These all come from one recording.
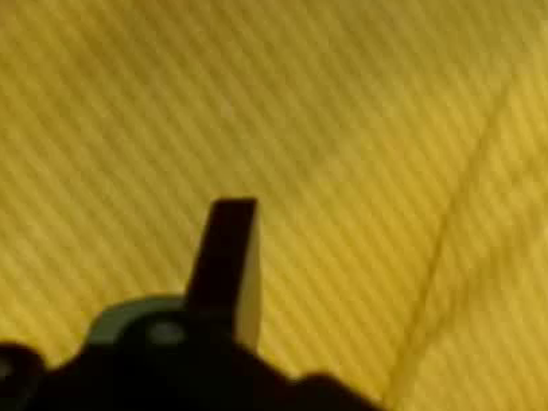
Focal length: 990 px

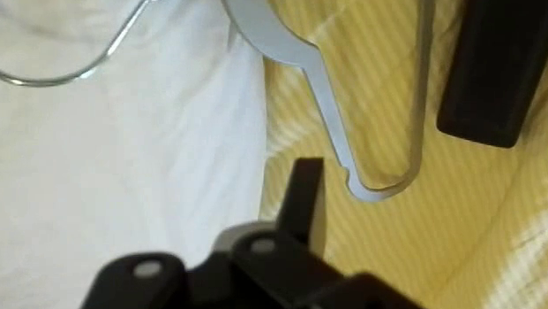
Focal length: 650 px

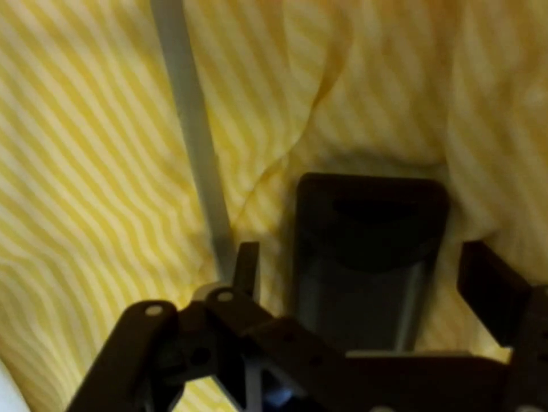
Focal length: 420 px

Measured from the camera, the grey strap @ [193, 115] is 0.147 m away.
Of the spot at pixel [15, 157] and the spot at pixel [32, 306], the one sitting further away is the spot at pixel [32, 306].
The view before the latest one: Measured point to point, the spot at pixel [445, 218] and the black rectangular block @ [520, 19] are 0.182 m apart.
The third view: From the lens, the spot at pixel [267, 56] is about 0.137 m away.
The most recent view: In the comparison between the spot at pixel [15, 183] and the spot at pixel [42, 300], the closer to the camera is the spot at pixel [15, 183].
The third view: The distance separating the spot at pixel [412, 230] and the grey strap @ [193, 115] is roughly 0.088 m.
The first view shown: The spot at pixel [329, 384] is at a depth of 0.101 m.
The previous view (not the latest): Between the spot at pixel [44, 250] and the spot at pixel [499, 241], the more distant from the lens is the spot at pixel [499, 241].
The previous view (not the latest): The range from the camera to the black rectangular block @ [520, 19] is 0.347 m.
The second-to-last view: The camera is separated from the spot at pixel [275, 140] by 0.443 m.
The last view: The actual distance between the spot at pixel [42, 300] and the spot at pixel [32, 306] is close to 0.006 m.
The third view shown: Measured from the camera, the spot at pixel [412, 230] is 0.151 m away.
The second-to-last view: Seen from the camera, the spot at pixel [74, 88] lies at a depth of 0.275 m.
